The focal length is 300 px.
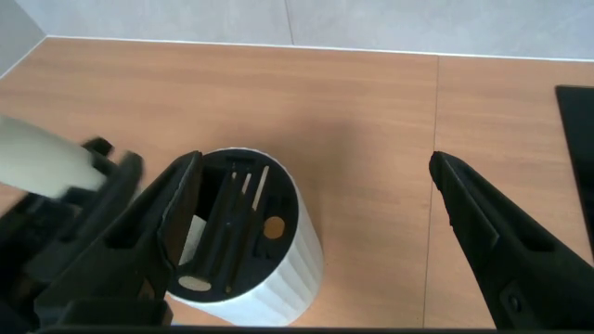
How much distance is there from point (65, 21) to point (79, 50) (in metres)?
0.08

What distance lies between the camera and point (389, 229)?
1.521 ft

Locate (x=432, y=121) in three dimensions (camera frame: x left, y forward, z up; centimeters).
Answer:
(-26.1, 57.6, 8.5)

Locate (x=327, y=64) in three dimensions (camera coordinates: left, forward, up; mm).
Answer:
(-75, 696, 232)

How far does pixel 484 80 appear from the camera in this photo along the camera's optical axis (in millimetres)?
606

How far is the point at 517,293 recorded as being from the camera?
79 millimetres

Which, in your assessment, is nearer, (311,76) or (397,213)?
(397,213)

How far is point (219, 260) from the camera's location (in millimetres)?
263

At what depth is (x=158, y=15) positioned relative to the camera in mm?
757

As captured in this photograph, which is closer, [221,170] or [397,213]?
[221,170]

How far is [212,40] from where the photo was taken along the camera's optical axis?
30.76 inches

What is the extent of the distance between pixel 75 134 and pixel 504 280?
0.83m

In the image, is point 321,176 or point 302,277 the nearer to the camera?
point 302,277

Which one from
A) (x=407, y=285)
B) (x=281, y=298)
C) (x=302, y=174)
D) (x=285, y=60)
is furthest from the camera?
(x=285, y=60)

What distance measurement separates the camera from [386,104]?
2.007 ft

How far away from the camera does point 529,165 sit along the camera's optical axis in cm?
49.5

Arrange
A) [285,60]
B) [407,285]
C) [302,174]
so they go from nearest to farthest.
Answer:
[407,285]
[302,174]
[285,60]

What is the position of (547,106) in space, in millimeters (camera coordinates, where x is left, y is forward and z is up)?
(-466, 557, 110)

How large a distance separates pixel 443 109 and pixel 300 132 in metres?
0.28

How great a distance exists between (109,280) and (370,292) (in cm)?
40.4

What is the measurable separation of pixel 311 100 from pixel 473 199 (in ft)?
1.88

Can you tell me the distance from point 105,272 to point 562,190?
0.60 meters

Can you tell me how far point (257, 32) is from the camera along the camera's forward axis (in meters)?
0.73
